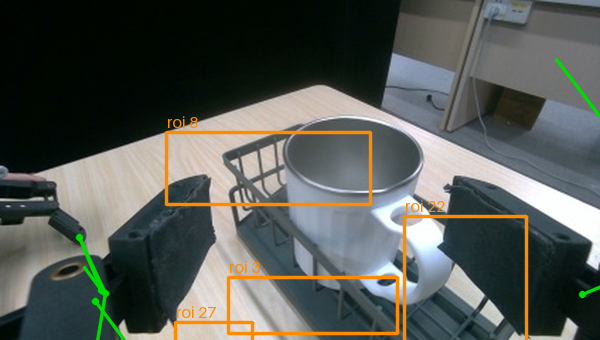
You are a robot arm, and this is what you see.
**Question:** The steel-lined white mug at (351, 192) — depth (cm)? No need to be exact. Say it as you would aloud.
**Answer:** sixteen centimetres

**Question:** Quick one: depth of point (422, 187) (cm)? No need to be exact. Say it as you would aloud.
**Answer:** thirty-nine centimetres

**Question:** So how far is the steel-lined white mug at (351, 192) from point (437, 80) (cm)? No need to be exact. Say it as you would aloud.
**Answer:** two hundred sixty-three centimetres

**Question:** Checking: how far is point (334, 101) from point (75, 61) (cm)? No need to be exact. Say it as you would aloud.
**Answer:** sixty-two centimetres

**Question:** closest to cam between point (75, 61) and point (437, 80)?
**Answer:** point (75, 61)

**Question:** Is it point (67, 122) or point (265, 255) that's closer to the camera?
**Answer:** point (265, 255)

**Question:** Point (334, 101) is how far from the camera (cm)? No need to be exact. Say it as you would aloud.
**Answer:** sixty-one centimetres

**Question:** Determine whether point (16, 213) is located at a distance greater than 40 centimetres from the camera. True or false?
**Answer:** false

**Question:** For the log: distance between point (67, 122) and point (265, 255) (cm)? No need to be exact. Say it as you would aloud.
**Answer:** seventy-five centimetres

